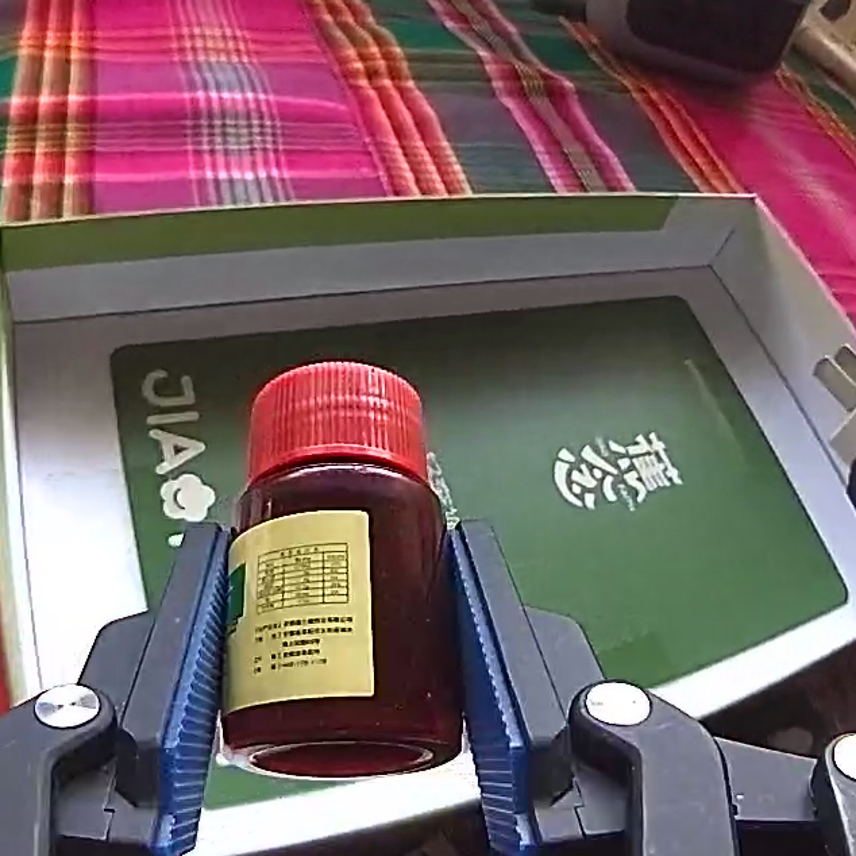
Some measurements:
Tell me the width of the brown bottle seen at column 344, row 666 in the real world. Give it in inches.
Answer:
1.1 in.
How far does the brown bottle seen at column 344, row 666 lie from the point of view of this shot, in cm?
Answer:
9.2 cm.
